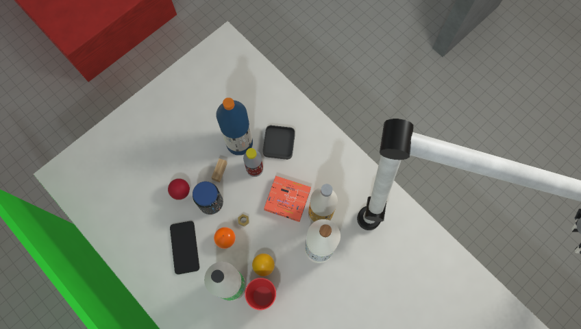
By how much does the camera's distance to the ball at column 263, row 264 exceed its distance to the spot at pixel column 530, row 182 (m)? It's 0.47 meters deeper.
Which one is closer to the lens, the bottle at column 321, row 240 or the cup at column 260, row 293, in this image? The bottle is closer.
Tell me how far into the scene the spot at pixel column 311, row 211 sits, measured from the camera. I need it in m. Somewhere near 1.45 meters.
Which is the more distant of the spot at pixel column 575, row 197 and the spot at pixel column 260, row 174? the spot at pixel column 260, row 174
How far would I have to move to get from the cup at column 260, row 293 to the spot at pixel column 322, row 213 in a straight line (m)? About 0.32 meters.
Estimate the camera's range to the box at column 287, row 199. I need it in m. 1.56 meters or so.
